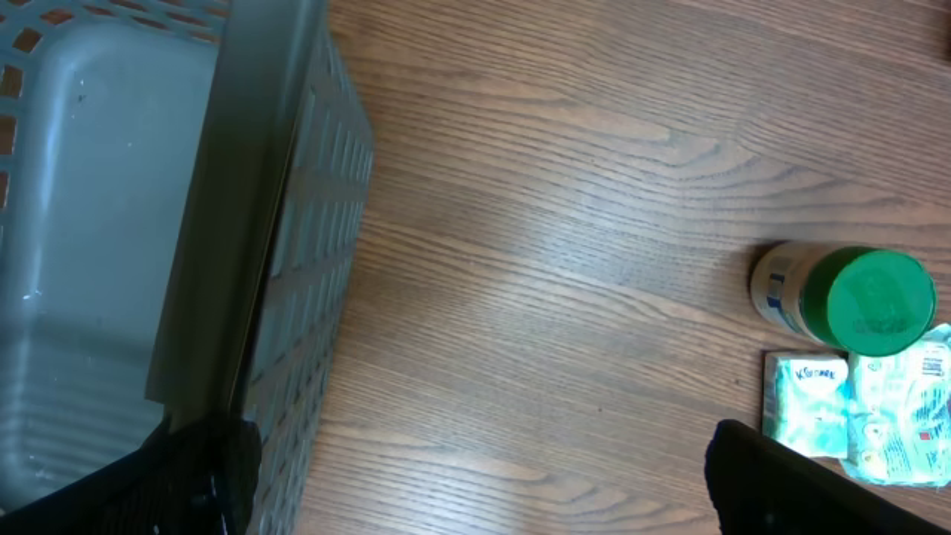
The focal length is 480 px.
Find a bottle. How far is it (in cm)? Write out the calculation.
Pixel: (850, 294)
Endpoints: (835, 346), (851, 245)
Size in the image = sqrt((851 - 835)^2 + (346 - 245)^2) = 102 px
Real size: about 6.3 cm
Depth = focal length * real size / size in the image = 480 * 6.3 / 102 = 29.6 cm
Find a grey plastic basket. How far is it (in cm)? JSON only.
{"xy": [226, 177], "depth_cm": 9.8}
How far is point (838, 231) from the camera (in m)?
0.367
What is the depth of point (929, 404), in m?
0.349
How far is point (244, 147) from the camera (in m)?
0.097
